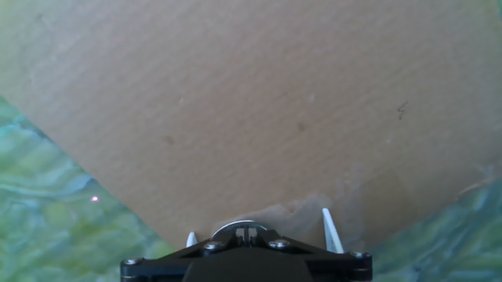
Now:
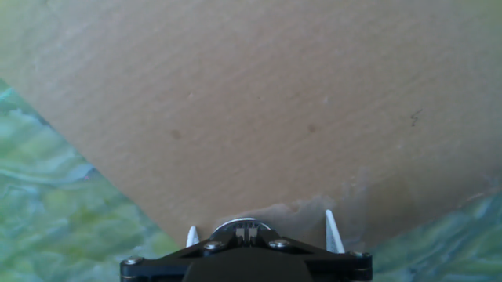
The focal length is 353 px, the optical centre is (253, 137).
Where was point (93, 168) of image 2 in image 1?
[92, 179]
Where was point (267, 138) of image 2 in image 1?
[258, 139]
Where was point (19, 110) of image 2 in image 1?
[17, 124]
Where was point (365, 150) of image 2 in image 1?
[355, 145]
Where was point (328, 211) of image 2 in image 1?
[325, 209]
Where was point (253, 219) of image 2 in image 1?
[251, 221]
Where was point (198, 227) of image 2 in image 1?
[197, 233]
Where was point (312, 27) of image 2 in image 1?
[293, 28]
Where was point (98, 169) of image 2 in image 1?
[96, 179]
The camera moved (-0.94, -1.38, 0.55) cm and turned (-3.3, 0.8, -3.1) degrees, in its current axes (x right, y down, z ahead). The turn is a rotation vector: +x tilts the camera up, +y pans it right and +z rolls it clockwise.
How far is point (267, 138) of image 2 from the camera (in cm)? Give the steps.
Same point in image 1: (258, 139)
Lens distortion: small
Without the rotation = (258, 139) rotated by (3.3, -0.8, 3.1) degrees = (254, 119)
Disparity in y = 119 - 138 = -19 px
Pixels from centre = 119 - 137 = -18 px
Depth = (focal length * move down - pixels from centre * move ahead) / disparity = (353 * (-1.38) - (-18) * 0.55) / (-19) = (-487.14 - (-9.9)) / (-19) = -477.24 / (-19) = 25.1 cm
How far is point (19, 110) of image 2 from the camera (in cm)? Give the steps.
Same point in image 1: (17, 124)
Lens distortion: small
Without the rotation = (17, 124) rotated by (3.3, -0.8, 3.1) degrees = (10, 90)
Disparity in y = 90 - 110 = -20 px
Pixels from centre = 90 - 137 = -47 px
Depth = (focal length * move down - pixels from centre * move ahead) / disparity = (353 * (-1.38) - (-47) * 0.55) / (-20) = (-487.14 - (-25.85)) / (-20) = -461.29 / (-20) = 23.1 cm
